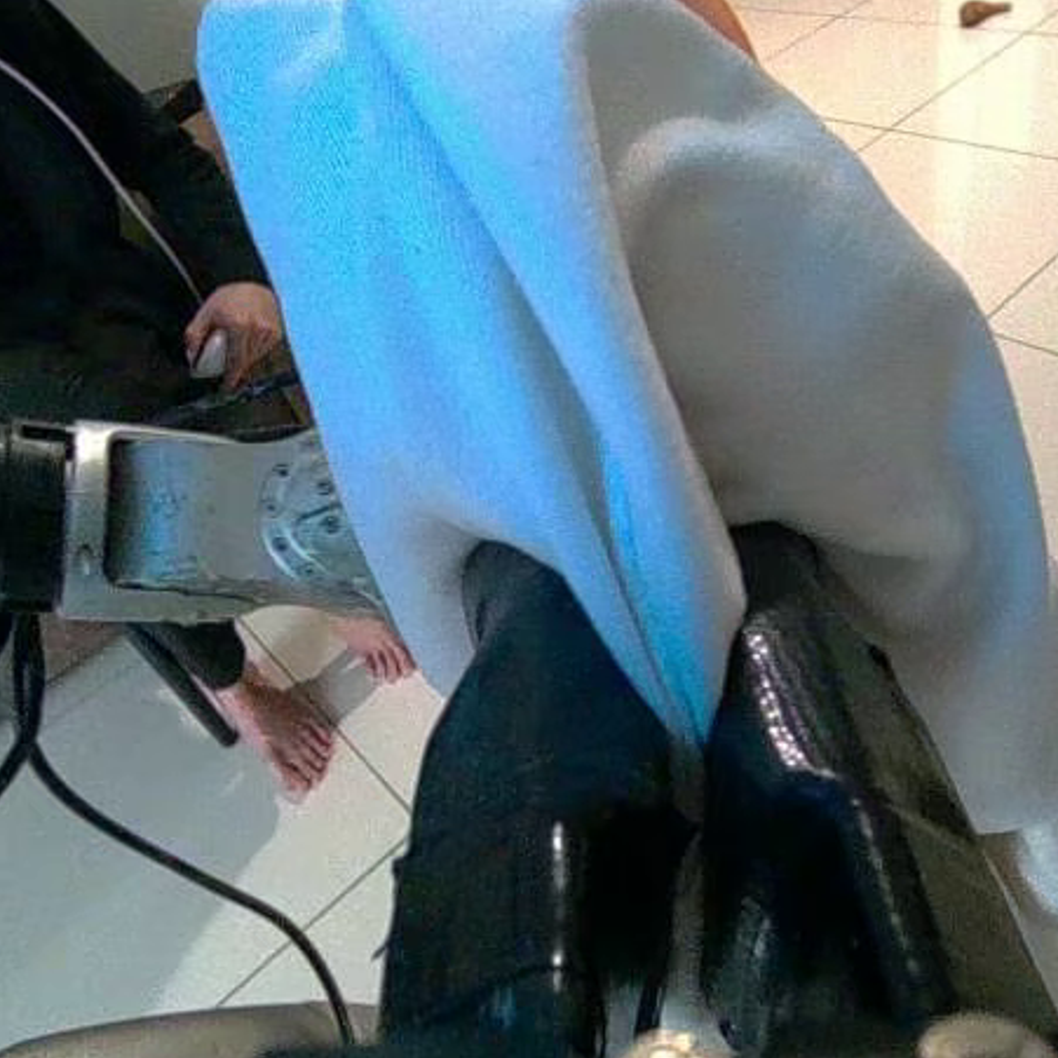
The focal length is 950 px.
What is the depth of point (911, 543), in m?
0.086
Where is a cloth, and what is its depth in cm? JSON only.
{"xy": [611, 310], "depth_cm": 6.0}
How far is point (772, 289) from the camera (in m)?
0.077
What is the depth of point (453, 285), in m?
0.066
